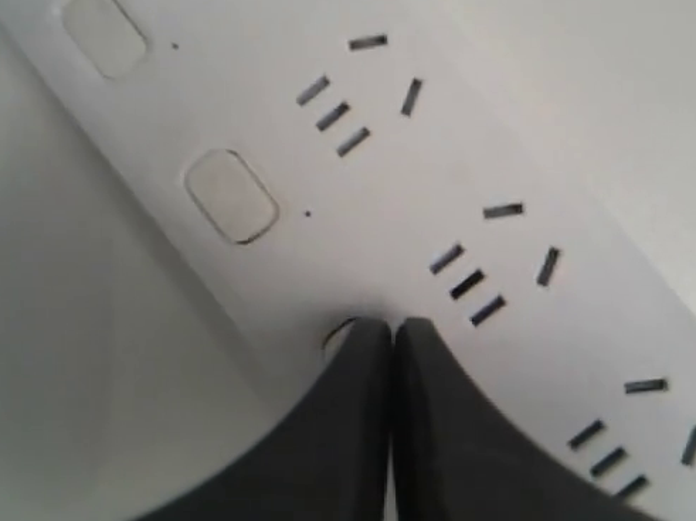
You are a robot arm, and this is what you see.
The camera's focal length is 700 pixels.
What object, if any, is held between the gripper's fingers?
Nothing
Need depth of point 608,36 from the camera. Give it in centimetres. Tell me briefly.
14.8 centimeters from the camera.
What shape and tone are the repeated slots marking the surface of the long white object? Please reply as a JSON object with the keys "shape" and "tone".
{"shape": "short, narrow rectangles", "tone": "dark"}
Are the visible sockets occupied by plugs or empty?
Empty
Depth reading at point 406,303 in centimetres? Tell me briefly.
It's 13.3 centimeters away.
The strip at 498,183: more than 23 centimeters from the lens or not?
No
How far into the scene is point 495,258, counting from the camera in centimetres? Tell me briefly.
About 13.0 centimeters.
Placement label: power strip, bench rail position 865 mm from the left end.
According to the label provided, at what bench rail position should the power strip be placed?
The power strip should be placed at 865 mm from the left end.
